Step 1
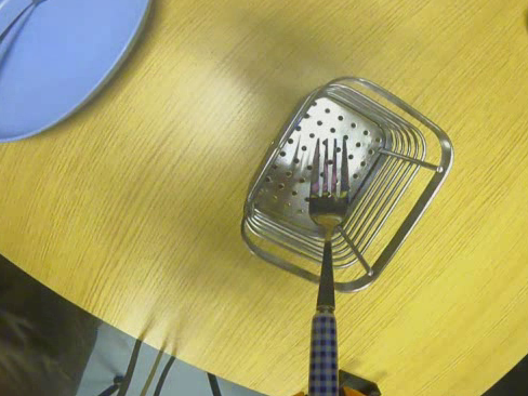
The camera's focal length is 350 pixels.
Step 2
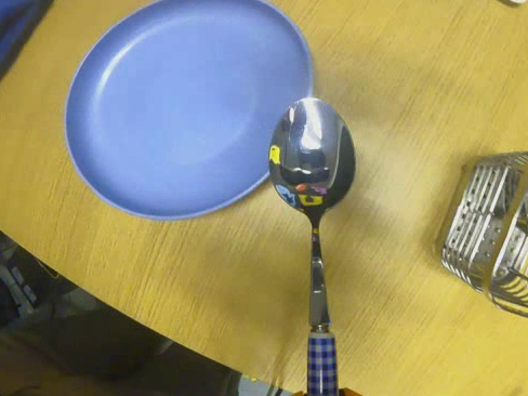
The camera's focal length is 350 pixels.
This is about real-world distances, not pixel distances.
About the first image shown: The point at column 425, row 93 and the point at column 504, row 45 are 10.5 cm apart.
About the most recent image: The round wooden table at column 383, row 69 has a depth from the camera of 25.0 cm.
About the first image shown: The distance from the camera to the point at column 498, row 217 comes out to 26.6 cm.
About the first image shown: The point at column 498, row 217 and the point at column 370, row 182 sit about 13.1 cm from each other.
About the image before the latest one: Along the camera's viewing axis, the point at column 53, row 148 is 24.8 cm out.
